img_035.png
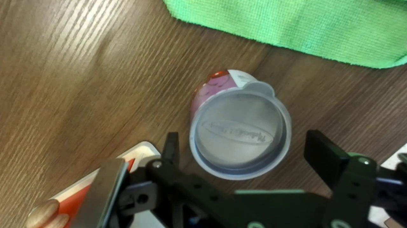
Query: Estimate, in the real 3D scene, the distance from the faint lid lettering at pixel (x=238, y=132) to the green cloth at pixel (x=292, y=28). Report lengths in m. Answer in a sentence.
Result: The 3D distance between the faint lid lettering at pixel (x=238, y=132) and the green cloth at pixel (x=292, y=28) comes to 0.090 metres.
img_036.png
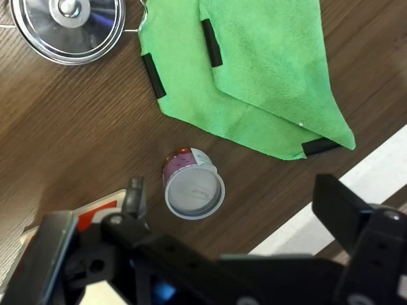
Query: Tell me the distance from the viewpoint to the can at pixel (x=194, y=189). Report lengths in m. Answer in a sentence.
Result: The camera sees the can at pixel (x=194, y=189) at a depth of 0.341 metres.
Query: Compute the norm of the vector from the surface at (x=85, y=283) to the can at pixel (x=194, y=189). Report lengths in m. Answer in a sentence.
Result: The surface at (x=85, y=283) and the can at pixel (x=194, y=189) sit about 0.234 metres from each other.
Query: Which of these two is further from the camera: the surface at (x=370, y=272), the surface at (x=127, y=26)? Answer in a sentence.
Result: Between the surface at (x=127, y=26) and the surface at (x=370, y=272), the one that lies farther from the camera is the surface at (x=127, y=26).
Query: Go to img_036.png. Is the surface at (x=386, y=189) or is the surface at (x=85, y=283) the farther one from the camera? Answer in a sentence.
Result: Of the surface at (x=386, y=189) and the surface at (x=85, y=283), the one with the larger depth is the surface at (x=386, y=189).
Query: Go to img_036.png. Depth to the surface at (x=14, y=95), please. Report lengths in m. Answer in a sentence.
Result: Seen from the camera, the surface at (x=14, y=95) lies at a depth of 0.320 metres.
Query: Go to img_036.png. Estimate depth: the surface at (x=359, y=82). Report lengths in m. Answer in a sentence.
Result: The surface at (x=359, y=82) sits 0.376 metres from the camera.
